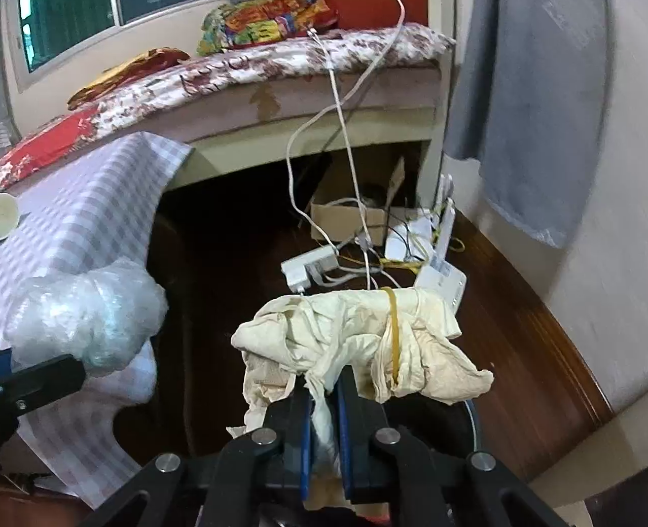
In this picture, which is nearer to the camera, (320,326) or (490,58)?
(320,326)

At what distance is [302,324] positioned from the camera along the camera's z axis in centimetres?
11.6

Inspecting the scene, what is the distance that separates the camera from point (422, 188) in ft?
2.984

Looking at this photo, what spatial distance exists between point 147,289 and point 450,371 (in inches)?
5.75

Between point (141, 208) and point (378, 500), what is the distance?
473 mm

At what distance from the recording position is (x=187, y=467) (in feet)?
0.203

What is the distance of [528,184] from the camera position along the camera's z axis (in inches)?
13.96

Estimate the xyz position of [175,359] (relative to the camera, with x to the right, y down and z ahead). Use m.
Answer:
(-0.282, 0.177, 0.519)

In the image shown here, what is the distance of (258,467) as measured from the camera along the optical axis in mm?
64

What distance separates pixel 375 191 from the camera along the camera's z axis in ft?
3.162

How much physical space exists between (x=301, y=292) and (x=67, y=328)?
2.038 feet

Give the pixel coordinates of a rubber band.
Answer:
(395, 334)

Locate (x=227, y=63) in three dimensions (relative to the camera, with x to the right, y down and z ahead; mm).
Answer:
(-187, -403, 505)

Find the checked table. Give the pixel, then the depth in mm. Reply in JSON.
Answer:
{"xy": [79, 229], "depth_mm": 249}

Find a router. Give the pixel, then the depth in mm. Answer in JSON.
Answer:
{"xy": [442, 277], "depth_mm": 693}

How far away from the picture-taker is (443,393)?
12.7 centimetres

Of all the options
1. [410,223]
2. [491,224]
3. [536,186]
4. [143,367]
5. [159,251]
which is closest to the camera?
[143,367]

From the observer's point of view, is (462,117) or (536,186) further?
(462,117)

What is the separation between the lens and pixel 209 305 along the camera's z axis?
730 mm

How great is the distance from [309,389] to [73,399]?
22.2 centimetres
